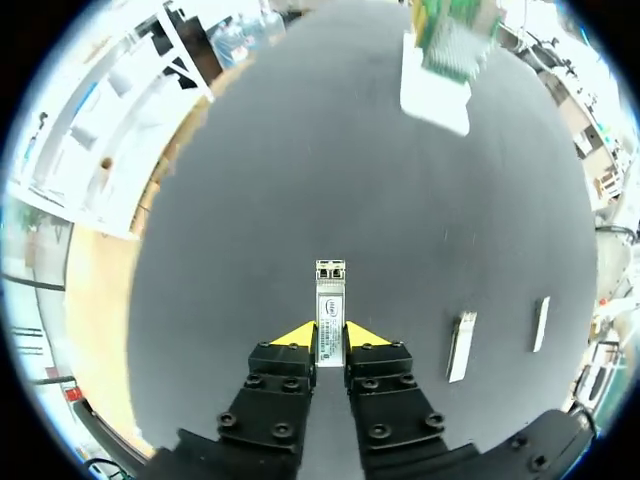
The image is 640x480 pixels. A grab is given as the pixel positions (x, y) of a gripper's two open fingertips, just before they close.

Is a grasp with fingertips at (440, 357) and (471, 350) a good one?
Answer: Yes

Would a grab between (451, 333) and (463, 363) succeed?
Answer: No

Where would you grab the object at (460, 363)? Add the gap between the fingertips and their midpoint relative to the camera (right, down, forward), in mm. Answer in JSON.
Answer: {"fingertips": [[439, 352], [474, 345]], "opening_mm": 37, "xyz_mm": [104, 85, 132]}

